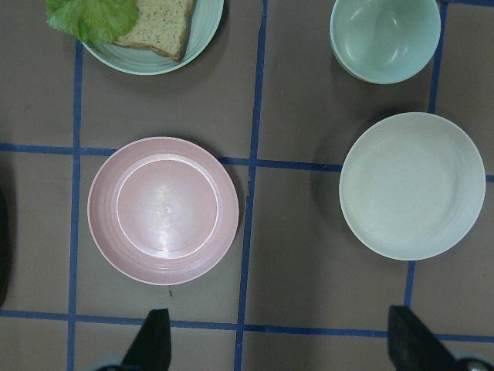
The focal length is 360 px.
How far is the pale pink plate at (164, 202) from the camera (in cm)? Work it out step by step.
Real span ~ 20.6 cm
Edges: (88, 211), (238, 211)
Span in the image = 238 - 88 = 150 px
Distance = focal length * real span / span in the image = 360 * 20.6 / 150 = 49.4 cm
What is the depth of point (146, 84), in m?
0.490
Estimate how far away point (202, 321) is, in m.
0.523
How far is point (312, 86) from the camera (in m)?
0.495
